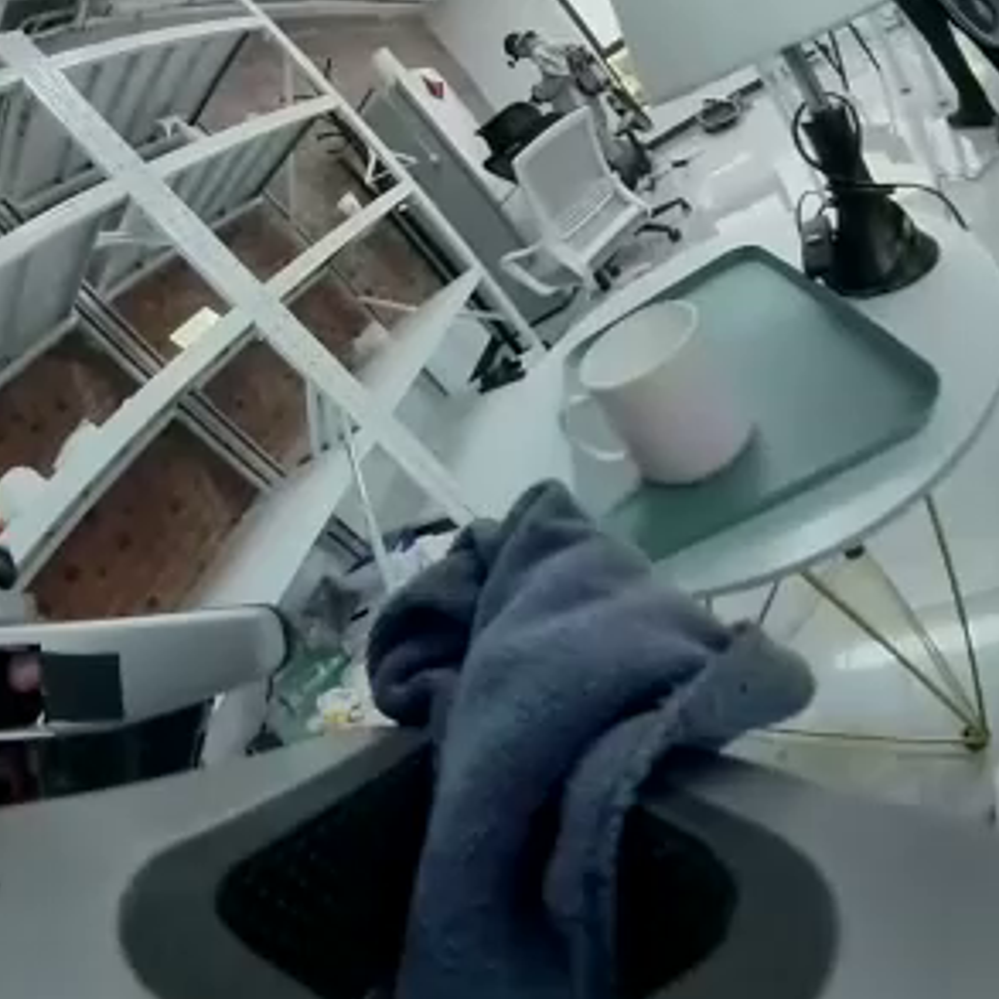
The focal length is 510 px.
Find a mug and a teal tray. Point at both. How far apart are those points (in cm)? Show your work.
Mug: pixel (646, 376), depth ≈ 27.7 cm
Teal tray: pixel (826, 383), depth ≈ 29.9 cm
Offset in the image plane ≈ 13.6 cm
Depth offset = 29.9 - 27.7 = 2.2 cm
Straight-line distance = √(offset in the image plane² + depth offset²) = √(13.6² + 2.2²) = 13.8 cm
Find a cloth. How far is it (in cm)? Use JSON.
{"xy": [554, 673], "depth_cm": 8.5}
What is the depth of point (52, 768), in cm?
13.8
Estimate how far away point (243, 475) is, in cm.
163.9
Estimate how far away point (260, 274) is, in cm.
191.1
